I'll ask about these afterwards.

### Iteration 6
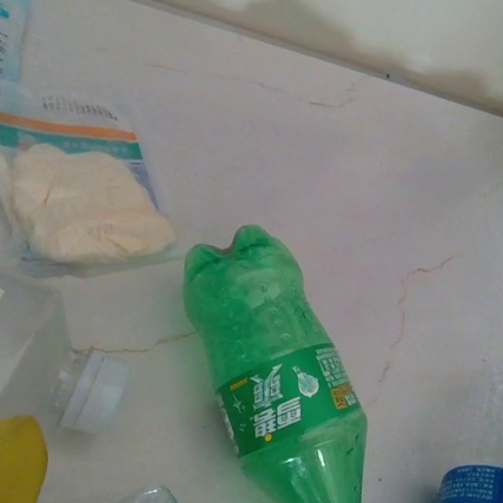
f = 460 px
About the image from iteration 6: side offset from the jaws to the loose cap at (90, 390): left: 68 millimetres

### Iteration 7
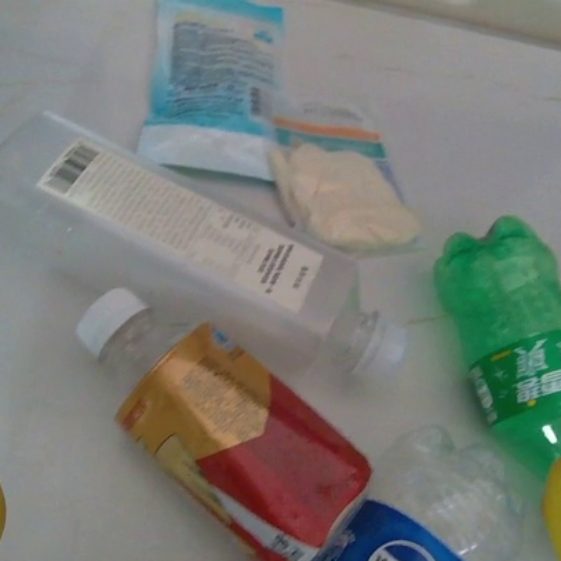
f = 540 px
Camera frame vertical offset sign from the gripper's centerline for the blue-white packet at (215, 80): up

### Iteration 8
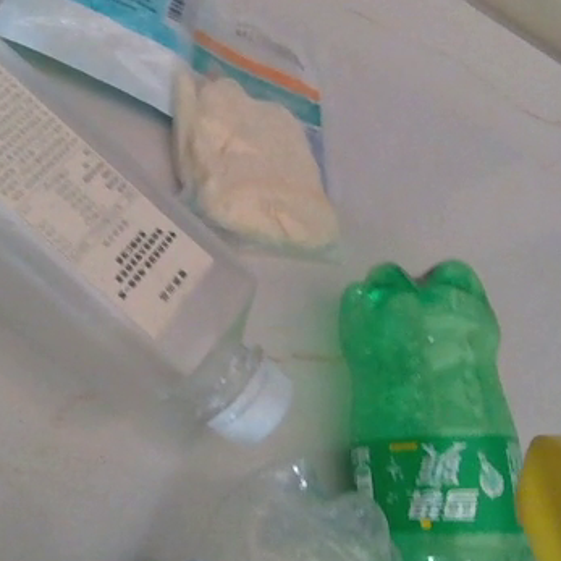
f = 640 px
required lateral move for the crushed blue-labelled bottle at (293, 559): right

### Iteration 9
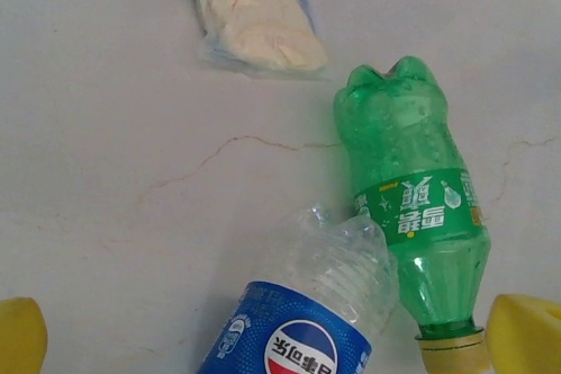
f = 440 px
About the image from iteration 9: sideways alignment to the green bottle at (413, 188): right: 72 millimetres

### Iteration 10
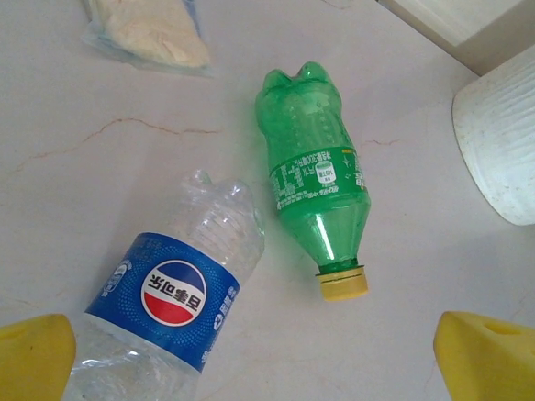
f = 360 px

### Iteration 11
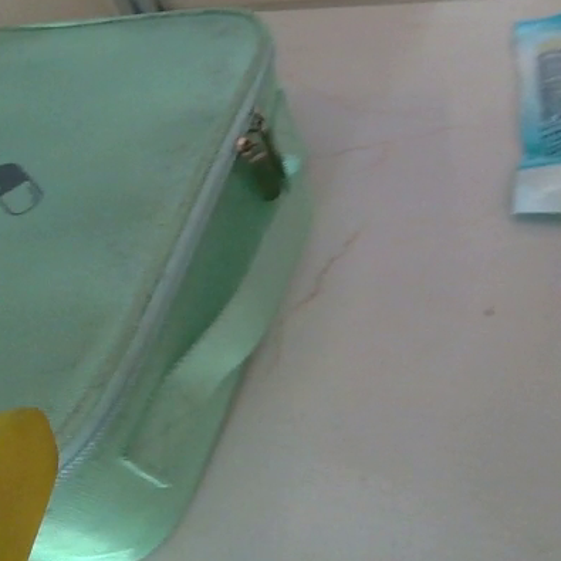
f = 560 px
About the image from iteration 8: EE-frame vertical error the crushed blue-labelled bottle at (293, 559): down: 89 millimetres
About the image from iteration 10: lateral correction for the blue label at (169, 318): left
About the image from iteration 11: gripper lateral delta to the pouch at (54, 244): left: 106 millimetres
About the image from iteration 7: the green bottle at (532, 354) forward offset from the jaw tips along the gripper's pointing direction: 138 millimetres
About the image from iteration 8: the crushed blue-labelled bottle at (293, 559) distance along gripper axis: 53 millimetres
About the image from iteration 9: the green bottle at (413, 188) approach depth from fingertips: 113 millimetres
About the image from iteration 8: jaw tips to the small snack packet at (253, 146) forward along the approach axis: 201 millimetres
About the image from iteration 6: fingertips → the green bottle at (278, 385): 97 millimetres
